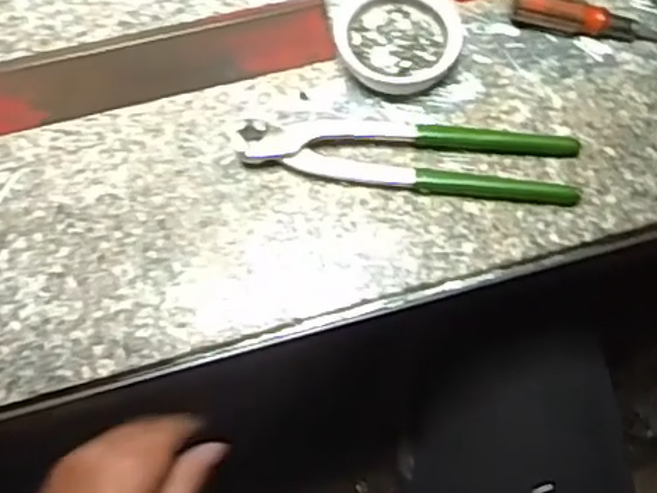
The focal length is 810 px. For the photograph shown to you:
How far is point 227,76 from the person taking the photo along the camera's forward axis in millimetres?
483

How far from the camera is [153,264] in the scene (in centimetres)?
46.1

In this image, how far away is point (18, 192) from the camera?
1.563 feet

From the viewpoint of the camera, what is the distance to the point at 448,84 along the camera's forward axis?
1.636 feet

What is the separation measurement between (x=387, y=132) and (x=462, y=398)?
8.04 inches

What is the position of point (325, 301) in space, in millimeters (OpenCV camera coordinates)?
(-1, 30, 452)

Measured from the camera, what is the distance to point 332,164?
469 mm

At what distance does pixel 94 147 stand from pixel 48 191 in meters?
0.036

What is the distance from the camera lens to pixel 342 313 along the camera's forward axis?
451 millimetres

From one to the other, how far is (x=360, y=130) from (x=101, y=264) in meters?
0.165

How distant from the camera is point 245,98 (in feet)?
1.620

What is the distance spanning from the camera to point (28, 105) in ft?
1.589

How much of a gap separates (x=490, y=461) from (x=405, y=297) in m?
0.174

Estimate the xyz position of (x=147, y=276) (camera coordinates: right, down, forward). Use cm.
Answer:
(-9.9, 1.6, 45.9)

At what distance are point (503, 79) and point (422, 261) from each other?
0.443 ft

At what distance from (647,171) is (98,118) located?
13.09 inches

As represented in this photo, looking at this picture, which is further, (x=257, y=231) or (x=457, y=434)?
(x=457, y=434)

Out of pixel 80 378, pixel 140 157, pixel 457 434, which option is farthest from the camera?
pixel 457 434

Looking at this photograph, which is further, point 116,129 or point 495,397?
point 495,397

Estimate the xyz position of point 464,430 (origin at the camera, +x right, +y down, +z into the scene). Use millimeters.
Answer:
(96, 128, 563)

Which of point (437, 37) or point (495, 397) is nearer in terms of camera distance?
point (437, 37)

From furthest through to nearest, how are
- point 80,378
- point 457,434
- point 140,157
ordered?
point 457,434 > point 140,157 > point 80,378

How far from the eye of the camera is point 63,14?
1.708 feet
